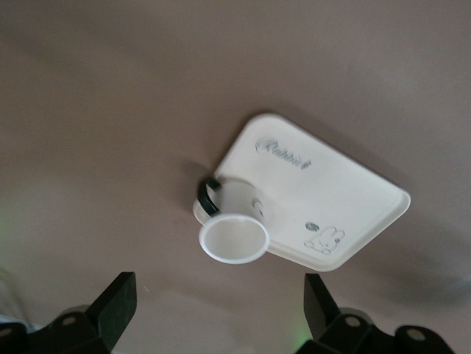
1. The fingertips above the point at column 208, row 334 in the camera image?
yes
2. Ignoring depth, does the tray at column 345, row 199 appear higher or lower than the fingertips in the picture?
higher
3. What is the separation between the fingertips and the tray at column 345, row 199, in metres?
0.358
